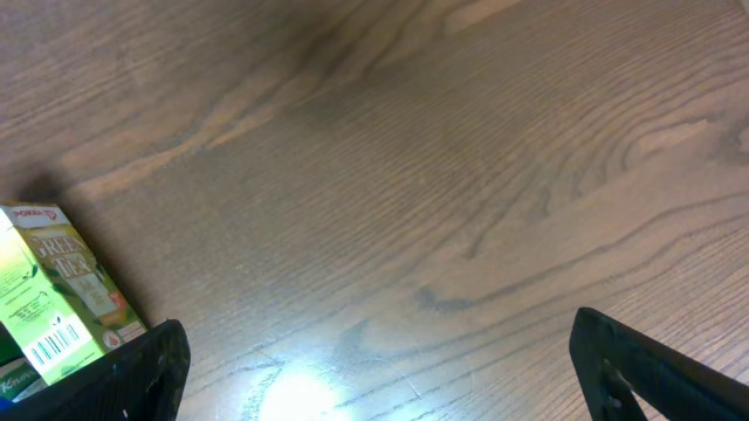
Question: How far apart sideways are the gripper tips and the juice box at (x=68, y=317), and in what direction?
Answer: Left: 0.190 m.

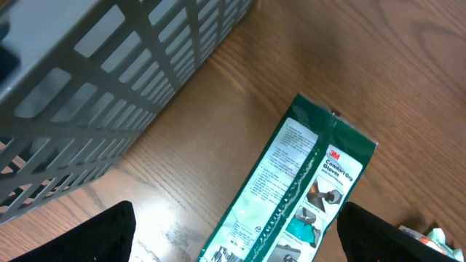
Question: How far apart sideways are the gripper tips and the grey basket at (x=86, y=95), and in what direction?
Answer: Left: 0.079 m.

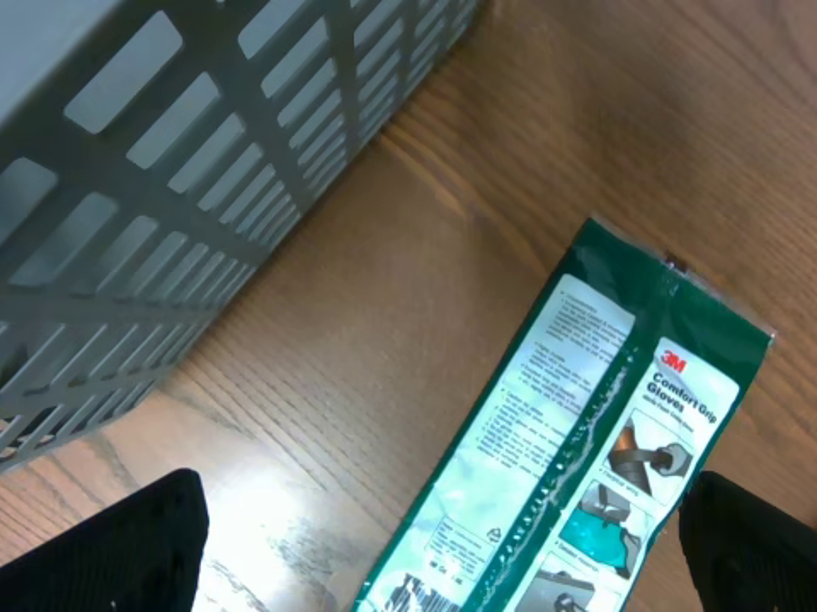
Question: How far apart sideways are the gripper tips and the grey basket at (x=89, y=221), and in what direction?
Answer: Left: 0.079 m.

